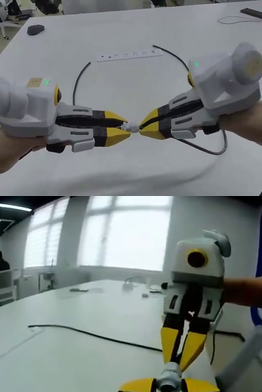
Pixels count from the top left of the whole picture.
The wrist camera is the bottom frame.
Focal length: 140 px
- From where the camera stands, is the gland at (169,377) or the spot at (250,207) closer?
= gland at (169,377)
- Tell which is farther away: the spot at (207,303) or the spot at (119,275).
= spot at (119,275)
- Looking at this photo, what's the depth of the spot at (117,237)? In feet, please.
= 8.2
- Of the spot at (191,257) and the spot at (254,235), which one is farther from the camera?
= spot at (254,235)
